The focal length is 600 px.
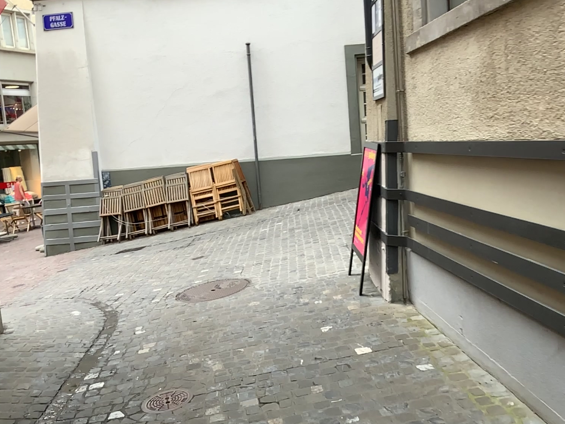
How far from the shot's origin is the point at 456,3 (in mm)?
3876

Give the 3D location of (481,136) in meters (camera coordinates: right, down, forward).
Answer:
(1.08, -0.41, 3.26)

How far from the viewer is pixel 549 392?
267cm

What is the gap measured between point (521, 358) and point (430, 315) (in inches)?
49.6

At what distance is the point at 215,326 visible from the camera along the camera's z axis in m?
4.72

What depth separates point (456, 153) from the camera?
361 cm

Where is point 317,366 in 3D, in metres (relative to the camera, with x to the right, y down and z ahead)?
(0.21, 0.95, 3.68)

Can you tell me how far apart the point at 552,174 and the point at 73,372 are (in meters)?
3.23

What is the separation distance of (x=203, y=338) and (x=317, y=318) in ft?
2.82

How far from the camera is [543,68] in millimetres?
2585

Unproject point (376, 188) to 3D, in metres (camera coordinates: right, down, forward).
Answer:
(0.75, -0.19, 4.81)

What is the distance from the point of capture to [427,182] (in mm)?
4117

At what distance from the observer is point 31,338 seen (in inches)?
189

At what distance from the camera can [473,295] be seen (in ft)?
11.3

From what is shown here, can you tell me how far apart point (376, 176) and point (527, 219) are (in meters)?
2.04

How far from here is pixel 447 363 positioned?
346 cm

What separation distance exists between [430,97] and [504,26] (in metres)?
1.11
